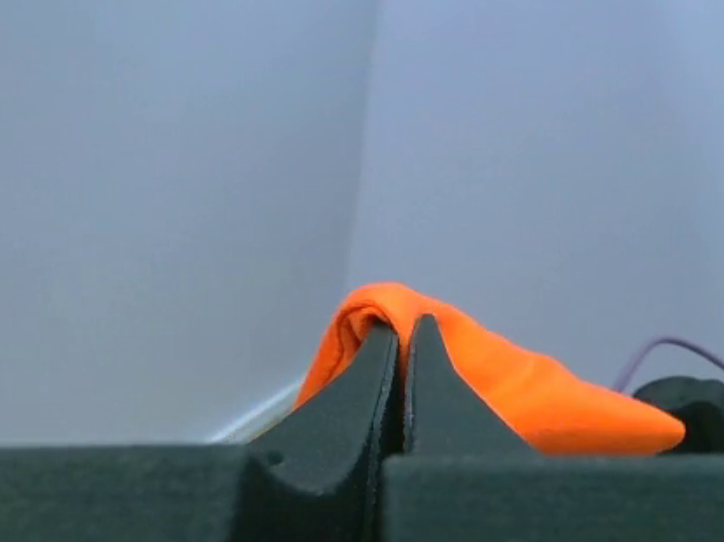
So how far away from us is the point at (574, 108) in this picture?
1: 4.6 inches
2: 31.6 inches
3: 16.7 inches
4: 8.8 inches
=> 2
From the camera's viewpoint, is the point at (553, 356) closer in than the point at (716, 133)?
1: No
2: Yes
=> 1
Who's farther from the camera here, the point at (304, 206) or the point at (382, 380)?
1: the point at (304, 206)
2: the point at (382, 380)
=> 1
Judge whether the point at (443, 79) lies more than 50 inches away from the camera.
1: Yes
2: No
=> 2
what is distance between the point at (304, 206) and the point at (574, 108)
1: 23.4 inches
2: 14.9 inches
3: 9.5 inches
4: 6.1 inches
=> 2
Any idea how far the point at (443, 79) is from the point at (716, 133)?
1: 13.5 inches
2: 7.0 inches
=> 1
